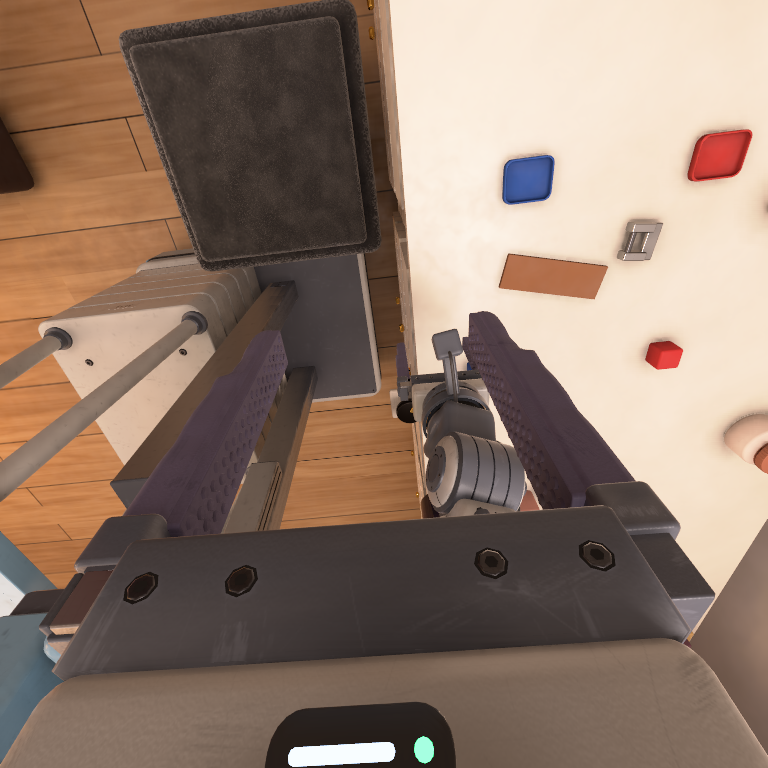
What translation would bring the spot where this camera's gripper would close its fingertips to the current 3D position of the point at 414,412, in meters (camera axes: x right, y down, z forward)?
(0.037, 0.051, 0.245)

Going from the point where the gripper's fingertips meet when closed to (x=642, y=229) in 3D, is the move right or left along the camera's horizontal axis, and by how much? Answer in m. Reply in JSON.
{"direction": "right", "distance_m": 0.355}

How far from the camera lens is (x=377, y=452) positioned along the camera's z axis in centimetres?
182.0

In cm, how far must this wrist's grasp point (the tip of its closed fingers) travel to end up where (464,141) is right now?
43.0

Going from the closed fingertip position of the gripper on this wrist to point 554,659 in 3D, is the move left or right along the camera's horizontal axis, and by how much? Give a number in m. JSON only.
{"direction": "right", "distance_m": 0.024}

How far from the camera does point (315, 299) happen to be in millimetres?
1189

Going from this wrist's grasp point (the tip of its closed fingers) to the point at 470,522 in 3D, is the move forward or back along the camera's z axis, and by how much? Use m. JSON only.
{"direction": "back", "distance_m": 0.106}

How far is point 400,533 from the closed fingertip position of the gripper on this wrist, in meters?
0.12

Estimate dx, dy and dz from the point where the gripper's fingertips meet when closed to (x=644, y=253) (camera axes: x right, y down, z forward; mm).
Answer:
(369, -163, 365)

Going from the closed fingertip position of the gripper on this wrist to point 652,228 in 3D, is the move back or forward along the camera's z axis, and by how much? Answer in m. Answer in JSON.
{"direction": "forward", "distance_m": 0.348}

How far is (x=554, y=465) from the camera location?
8.5cm

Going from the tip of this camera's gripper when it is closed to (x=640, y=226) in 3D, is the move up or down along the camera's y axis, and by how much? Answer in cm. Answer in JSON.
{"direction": "up", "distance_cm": 19.3}

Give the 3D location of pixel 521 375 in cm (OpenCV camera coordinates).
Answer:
(4.2, -0.3, 11.5)

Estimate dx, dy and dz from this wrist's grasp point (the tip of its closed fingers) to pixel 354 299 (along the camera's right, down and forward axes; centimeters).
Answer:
(-8.9, -24.6, 102.5)

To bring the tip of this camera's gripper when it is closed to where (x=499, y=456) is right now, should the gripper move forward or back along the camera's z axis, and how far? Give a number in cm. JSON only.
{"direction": "forward", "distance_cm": 12.8}

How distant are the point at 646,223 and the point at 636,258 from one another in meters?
0.05

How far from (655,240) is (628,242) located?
0.04m

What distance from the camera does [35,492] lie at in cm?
192.3

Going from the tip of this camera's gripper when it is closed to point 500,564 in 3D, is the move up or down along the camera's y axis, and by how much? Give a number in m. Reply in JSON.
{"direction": "down", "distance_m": 0.046}

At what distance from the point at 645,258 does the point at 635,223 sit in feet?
0.19
